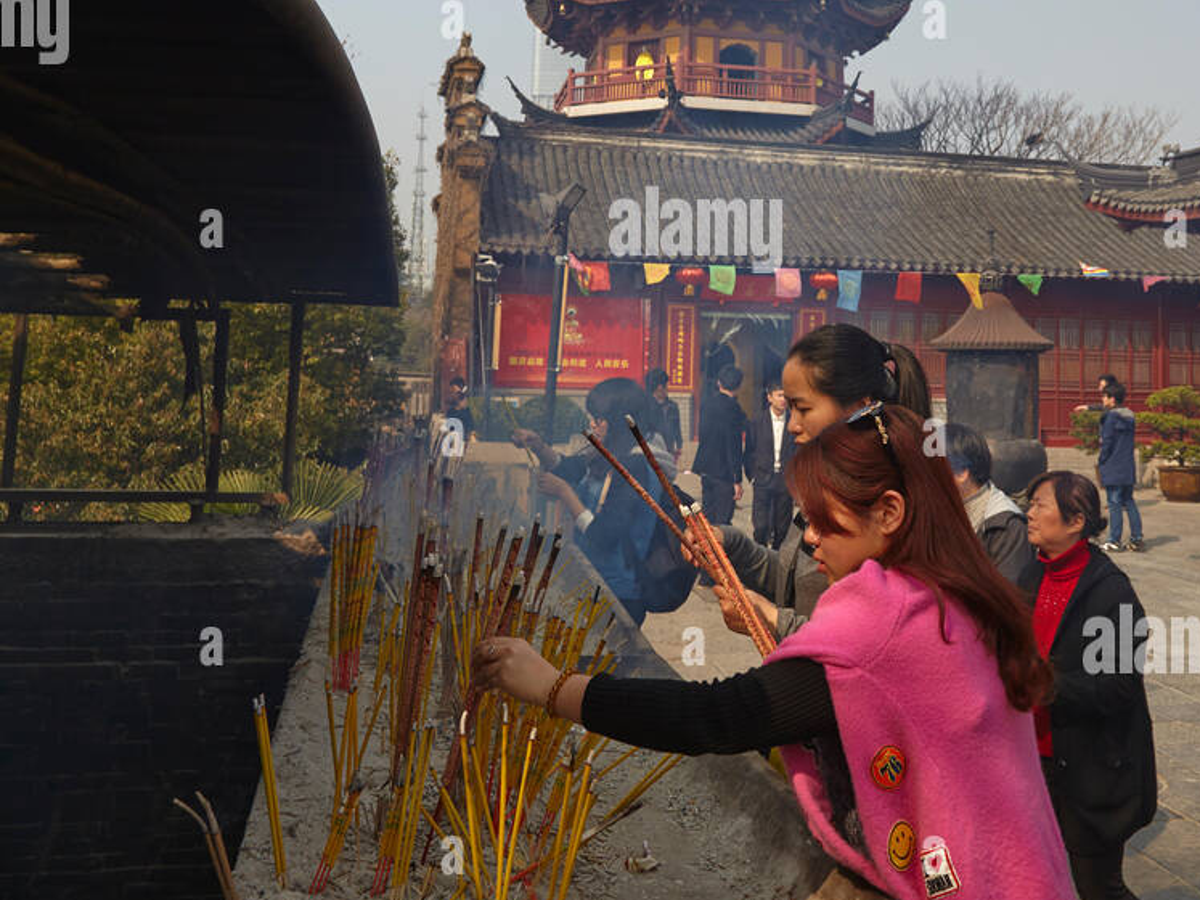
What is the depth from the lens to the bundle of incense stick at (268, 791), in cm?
213.1
